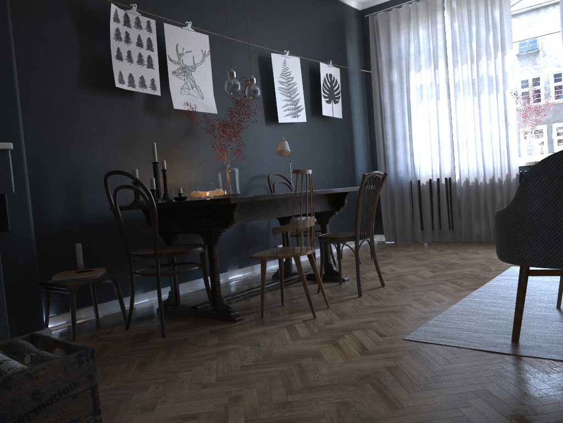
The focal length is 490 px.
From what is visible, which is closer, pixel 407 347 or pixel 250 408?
pixel 250 408

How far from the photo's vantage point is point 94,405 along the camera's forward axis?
4.62ft

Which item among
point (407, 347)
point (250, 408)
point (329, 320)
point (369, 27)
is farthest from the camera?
point (369, 27)

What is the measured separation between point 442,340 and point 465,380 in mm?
447

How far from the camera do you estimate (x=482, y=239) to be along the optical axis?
5312mm

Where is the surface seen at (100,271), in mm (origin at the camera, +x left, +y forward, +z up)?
(1077, 2908, -313)

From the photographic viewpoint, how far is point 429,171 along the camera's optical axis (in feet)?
18.7

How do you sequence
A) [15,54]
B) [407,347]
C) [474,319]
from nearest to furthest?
[407,347] < [474,319] < [15,54]

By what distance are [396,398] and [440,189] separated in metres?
4.26

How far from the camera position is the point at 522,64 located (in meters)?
5.30

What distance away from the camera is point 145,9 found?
144 inches

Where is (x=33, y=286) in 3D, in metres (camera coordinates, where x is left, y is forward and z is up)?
(1.36, 2.67, -0.37)

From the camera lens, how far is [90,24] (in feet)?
10.8

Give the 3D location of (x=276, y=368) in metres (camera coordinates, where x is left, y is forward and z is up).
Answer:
(0.02, 2.04, -0.62)

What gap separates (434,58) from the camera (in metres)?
5.48

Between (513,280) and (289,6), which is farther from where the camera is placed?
(289,6)

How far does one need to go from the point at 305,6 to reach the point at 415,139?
76.9 inches

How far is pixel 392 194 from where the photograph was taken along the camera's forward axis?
602cm

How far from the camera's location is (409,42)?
5.68m

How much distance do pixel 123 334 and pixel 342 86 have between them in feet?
13.5

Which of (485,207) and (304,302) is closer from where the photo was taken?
(304,302)

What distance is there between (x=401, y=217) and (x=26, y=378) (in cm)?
518

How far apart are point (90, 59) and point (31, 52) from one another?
0.39 m
